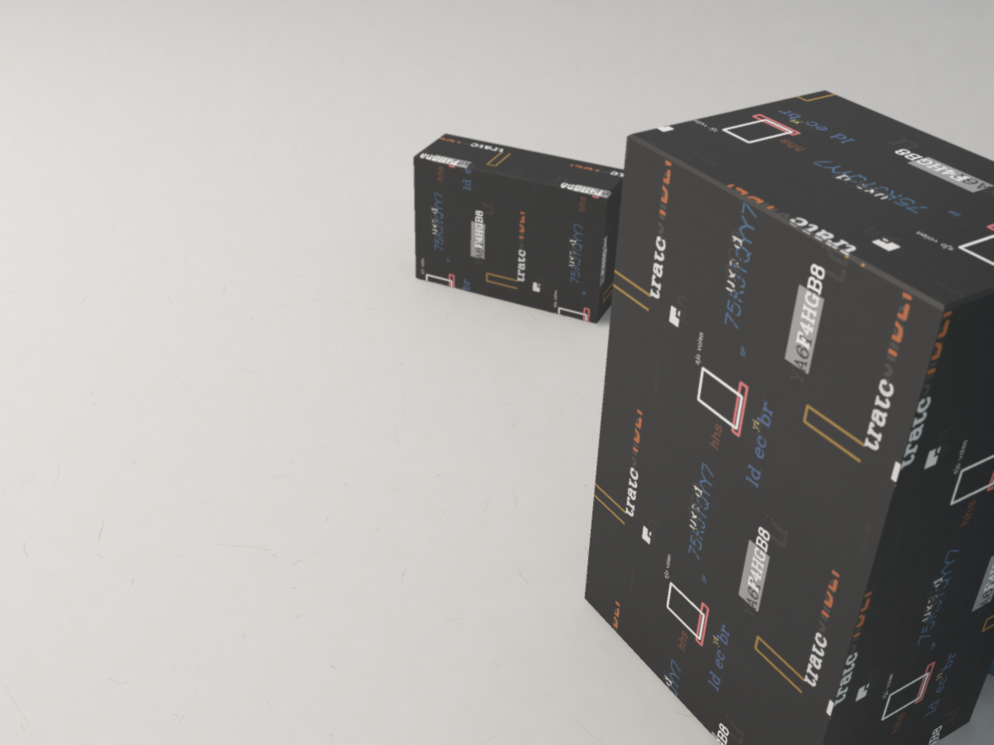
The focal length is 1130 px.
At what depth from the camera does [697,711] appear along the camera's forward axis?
32.3 centimetres

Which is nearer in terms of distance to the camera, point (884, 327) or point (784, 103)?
point (884, 327)

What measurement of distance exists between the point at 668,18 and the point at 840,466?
0.725m

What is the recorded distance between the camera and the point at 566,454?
42.7 cm

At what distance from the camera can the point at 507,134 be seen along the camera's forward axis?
690 mm

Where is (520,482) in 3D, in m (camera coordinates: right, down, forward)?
(0.009, 0.040, 0.412)

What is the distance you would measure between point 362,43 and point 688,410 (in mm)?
617

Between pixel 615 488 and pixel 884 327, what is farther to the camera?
pixel 615 488

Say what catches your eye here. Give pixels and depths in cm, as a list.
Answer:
- box (517, 225): 49.7 cm

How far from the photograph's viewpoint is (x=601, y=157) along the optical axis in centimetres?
66.3

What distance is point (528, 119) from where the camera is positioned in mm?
711

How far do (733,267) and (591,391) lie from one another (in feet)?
0.684

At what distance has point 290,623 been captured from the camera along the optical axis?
35.2cm

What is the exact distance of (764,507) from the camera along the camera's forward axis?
0.887 feet

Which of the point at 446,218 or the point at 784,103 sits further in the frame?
the point at 446,218

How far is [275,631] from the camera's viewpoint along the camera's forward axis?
0.349 m

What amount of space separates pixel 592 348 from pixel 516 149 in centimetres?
9.8

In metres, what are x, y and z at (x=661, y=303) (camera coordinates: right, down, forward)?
(0.041, -0.017, 0.283)
